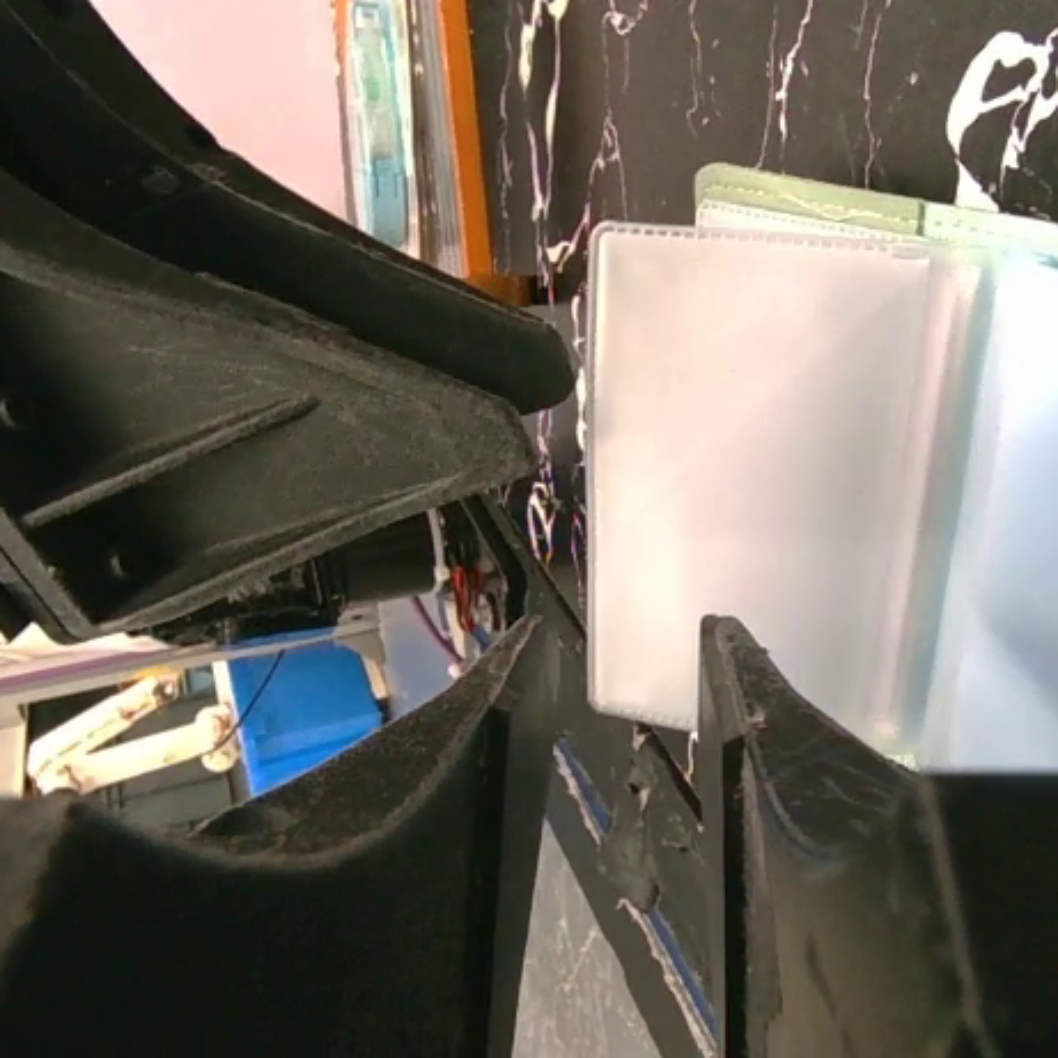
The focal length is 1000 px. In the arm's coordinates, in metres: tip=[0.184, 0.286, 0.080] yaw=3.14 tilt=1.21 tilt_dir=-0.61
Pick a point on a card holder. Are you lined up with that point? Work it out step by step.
Card holder: pixel (776, 340)
Where the gripper would land if lowered vertically: (925, 574)
Offset right in the image ≈ -0.017 m
Offset up in the image ≈ 0.039 m
Image right, in the arm's axes = (cos(yaw), sin(yaw)) = (cos(3.14), sin(3.14)) = (-1.000, 0.002)
Image up, in the arm's axes = (-sin(yaw), cos(yaw)) = (-0.002, -1.000)
Move = offset right × image right + offset up × image up = -0.017 × (-1.000, 0.002) + 0.039 × (-0.002, -1.000) = (0.017, -0.039) m
Target = tip + move = (0.184, 0.286) + (0.017, -0.039) = (0.201, 0.247) m
Distance to move = √(0.017² + (-0.039)²) = 0.043 m
Lined up (within 0.02 m)? 0.043 ≥ 0.02, so no
